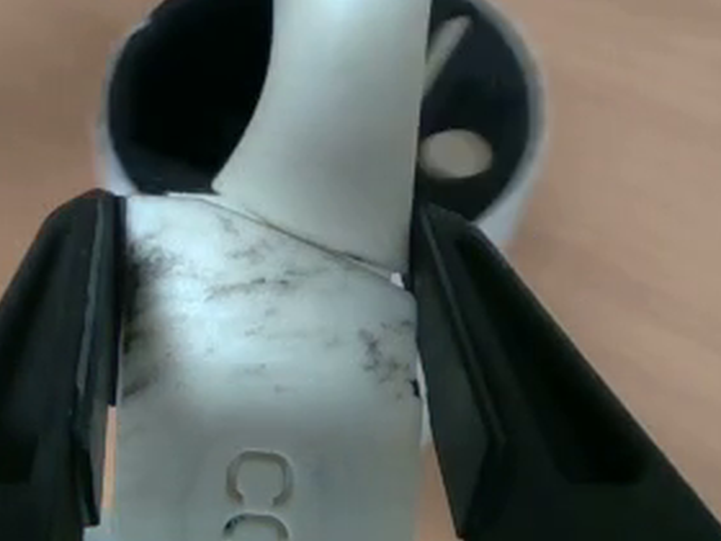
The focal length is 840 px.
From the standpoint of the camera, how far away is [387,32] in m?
0.131

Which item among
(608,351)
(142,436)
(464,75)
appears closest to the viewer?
(142,436)

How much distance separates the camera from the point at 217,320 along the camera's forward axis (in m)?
0.123

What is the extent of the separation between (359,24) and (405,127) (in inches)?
0.68

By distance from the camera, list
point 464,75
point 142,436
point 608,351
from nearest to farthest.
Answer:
point 142,436, point 464,75, point 608,351

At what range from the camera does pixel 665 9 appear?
2.088 feet

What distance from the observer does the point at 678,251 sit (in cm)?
52.0

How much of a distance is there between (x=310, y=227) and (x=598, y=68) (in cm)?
51.4

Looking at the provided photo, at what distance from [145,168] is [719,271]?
0.358 m

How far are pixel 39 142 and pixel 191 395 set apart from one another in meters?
0.475

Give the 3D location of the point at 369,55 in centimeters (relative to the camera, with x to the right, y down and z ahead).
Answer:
(0.1, -3.3, 13.0)

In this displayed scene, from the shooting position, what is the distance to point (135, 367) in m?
0.120

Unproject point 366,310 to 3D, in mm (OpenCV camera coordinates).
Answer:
(0, 6, 128)

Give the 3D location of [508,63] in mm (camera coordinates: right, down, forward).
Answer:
(49, -71, 303)

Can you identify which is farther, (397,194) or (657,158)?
(657,158)

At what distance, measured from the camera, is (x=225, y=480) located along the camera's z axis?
0.397 feet

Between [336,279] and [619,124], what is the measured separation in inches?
19.01

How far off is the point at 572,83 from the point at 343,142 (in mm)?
492

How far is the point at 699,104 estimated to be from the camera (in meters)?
0.587

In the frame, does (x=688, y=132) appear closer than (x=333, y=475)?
No

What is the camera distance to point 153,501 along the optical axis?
0.121 m

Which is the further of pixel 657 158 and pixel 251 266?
pixel 657 158

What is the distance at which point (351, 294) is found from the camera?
12.8 cm
